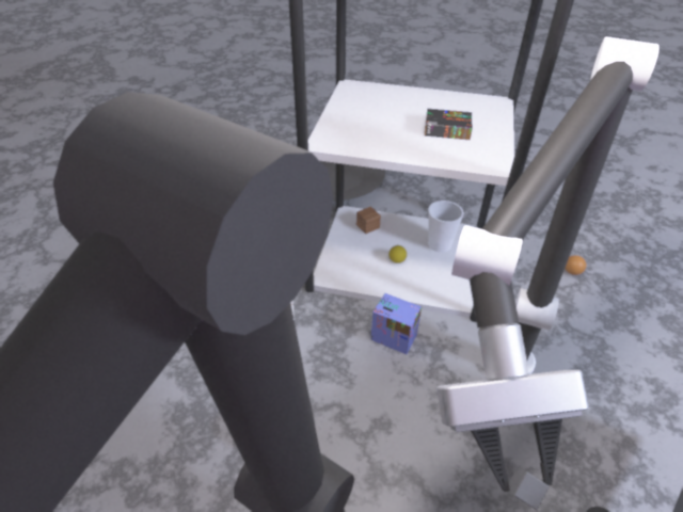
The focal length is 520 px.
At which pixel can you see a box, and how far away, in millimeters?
[448, 124], 867 millimeters

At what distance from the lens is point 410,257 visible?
44.45 inches

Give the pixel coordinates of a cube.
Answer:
(368,220)

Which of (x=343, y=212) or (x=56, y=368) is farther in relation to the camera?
(x=343, y=212)

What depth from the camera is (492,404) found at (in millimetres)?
488

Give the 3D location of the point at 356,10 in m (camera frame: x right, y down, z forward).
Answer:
(0.069, -1.100, 2.316)

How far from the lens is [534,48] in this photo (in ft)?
6.614

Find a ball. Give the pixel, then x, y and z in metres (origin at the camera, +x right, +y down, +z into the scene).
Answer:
(575, 265), at (0.492, 0.019, 1.088)

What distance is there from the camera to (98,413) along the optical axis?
266 millimetres

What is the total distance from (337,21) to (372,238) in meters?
0.456

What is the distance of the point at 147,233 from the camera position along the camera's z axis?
0.236 metres

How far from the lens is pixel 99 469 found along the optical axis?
800mm

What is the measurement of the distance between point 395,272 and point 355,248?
0.112 meters

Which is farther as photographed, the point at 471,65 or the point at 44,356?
the point at 471,65

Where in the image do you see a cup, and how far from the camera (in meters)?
[443, 229], 1.087 meters

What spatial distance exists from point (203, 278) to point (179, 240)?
0.020 meters

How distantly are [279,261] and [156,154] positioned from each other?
3.13 inches

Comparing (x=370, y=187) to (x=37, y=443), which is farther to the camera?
(x=370, y=187)

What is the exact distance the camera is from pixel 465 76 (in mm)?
1830

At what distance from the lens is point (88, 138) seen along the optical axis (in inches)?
10.16

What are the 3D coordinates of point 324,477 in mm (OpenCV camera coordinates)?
(-19, 253, 592)
